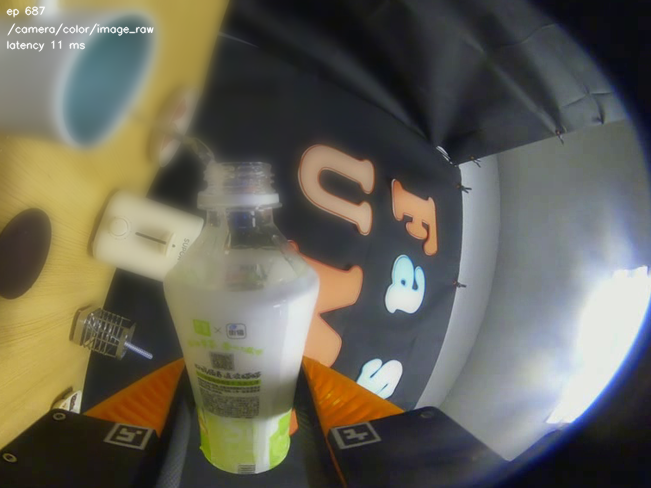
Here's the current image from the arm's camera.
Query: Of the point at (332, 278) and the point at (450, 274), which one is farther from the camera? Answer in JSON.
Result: {"value": "point at (450, 274)"}
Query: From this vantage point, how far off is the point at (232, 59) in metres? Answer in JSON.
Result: {"value_m": 0.71}
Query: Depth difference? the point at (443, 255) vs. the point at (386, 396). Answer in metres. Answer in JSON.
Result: {"value_m": 0.24}
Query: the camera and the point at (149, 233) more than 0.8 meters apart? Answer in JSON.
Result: {"value": false}
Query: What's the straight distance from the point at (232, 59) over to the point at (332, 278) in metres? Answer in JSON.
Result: {"value_m": 0.86}
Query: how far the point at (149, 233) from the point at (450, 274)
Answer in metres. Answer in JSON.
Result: {"value_m": 1.16}
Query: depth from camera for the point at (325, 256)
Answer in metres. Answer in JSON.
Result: {"value_m": 0.78}
